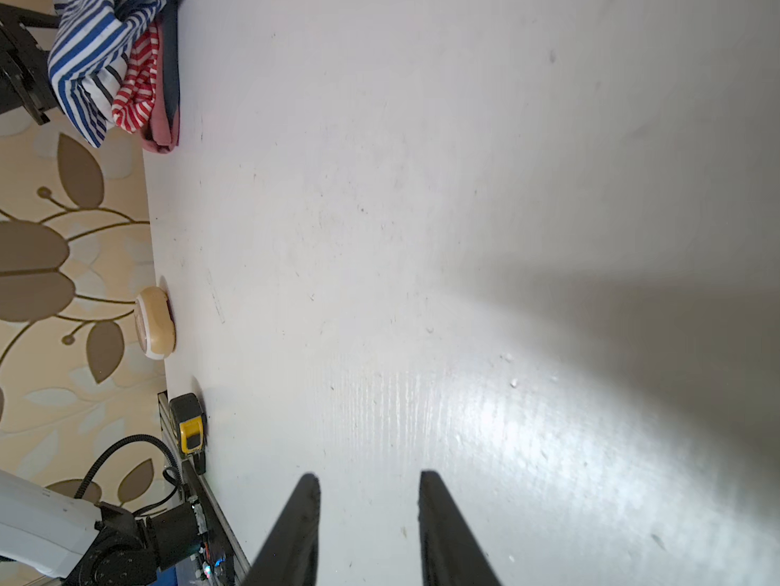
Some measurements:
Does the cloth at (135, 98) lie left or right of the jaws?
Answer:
Left.
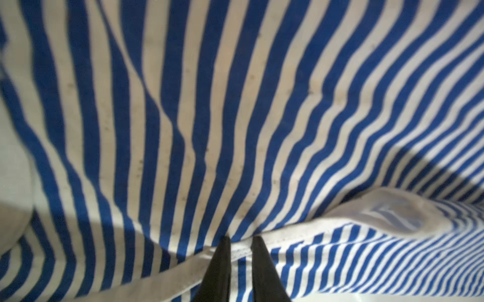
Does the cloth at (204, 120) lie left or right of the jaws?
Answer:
Left.
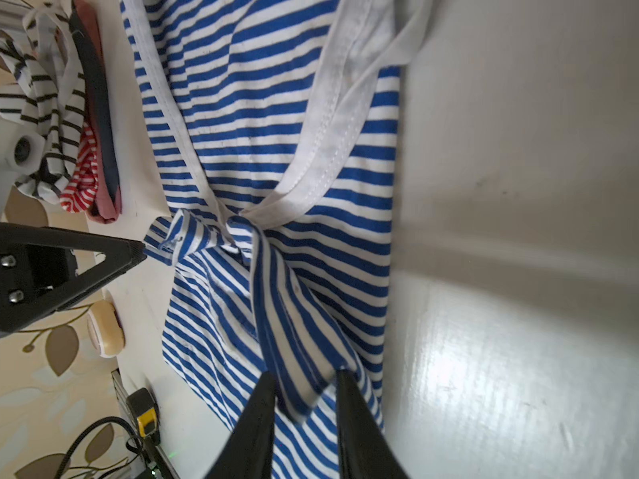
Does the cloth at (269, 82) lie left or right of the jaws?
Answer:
Left.
